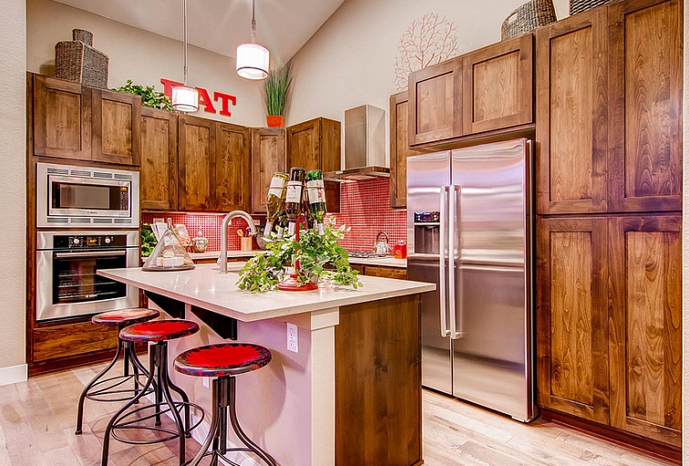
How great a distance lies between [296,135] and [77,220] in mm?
2443

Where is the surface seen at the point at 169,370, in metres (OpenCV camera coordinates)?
(-1.19, 0.94, 2.90)

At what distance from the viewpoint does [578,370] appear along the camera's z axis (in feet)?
7.94

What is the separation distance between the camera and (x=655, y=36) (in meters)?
2.13

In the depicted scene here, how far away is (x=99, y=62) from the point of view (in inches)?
156

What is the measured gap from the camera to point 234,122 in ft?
18.0

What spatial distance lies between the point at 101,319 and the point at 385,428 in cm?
174

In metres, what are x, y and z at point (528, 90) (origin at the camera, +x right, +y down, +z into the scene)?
(1.15, -0.89, 2.63)

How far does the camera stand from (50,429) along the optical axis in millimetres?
2549

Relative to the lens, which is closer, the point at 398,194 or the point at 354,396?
the point at 354,396

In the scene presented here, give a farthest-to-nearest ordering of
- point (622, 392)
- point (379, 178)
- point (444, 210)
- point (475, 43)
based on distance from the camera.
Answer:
1. point (379, 178)
2. point (475, 43)
3. point (444, 210)
4. point (622, 392)

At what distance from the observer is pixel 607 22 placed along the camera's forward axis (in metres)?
2.30

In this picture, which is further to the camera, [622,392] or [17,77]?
[17,77]

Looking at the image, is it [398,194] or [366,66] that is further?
[366,66]

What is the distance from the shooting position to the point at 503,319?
2662 millimetres

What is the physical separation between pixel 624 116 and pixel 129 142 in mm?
3937

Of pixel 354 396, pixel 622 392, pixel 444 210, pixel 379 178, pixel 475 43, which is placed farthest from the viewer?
pixel 379 178

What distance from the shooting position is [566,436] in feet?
7.92

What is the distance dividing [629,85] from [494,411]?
6.86ft

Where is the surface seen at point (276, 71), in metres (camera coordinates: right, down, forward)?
(-0.91, -2.16, 5.66)

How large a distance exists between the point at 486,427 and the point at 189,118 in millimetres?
4048

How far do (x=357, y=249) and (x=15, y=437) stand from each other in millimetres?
3257

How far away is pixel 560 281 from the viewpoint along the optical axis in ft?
8.21
